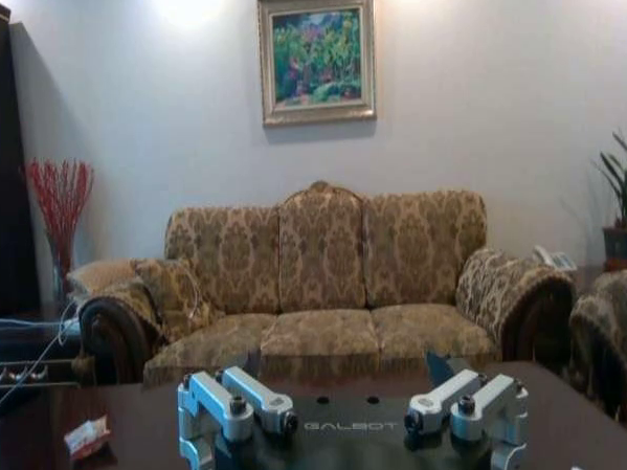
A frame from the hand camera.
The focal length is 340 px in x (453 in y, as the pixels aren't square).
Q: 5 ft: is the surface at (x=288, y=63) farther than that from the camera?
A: Yes.
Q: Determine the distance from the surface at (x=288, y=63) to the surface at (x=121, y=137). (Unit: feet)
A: Around 4.2 ft.
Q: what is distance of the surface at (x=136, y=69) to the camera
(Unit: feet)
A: Around 8.1 ft.
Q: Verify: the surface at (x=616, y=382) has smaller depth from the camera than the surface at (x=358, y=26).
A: Yes.
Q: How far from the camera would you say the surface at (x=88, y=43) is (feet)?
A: Around 8.2 ft.
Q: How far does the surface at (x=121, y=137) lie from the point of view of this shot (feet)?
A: Around 8.2 ft.
